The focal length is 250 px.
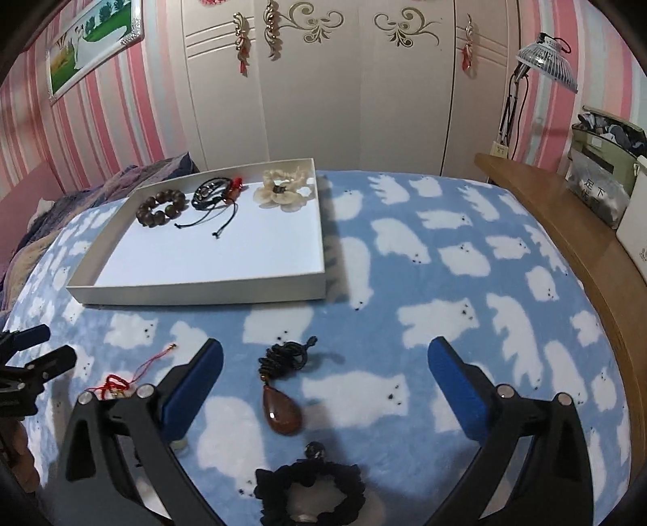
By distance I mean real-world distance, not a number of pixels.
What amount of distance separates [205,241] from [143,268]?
3.58 inches

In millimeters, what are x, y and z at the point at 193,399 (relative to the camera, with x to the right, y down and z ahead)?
(-47, 48, 72)

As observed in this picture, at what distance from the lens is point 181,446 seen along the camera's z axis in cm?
12.3

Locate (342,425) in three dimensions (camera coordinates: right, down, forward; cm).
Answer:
(1.2, 10.7, 14.2)

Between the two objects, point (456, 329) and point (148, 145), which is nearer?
point (456, 329)

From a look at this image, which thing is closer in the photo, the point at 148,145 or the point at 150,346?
the point at 150,346

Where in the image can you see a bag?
[597, 194]

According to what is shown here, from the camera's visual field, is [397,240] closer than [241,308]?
No

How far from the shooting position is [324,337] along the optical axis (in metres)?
0.191

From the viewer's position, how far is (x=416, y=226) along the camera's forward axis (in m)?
0.278

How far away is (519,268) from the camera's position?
0.226 meters

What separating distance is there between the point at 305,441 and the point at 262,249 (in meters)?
0.195

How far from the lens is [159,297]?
0.199m

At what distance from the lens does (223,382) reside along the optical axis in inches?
6.47

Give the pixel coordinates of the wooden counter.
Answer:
[566,226]

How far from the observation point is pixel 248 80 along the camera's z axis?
76.2 centimetres

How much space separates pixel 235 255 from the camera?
25.9 centimetres

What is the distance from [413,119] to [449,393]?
1.100 meters

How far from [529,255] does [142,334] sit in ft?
1.485
